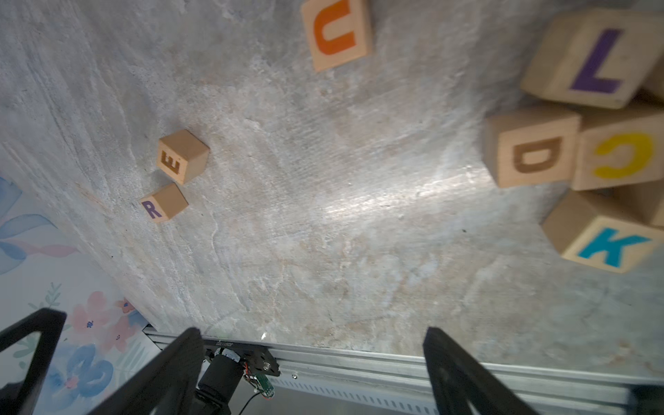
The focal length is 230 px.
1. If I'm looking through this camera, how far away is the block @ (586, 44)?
91 mm
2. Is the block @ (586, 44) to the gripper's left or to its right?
right
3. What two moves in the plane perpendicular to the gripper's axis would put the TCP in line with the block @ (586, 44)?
105 mm to the right, 100 mm up
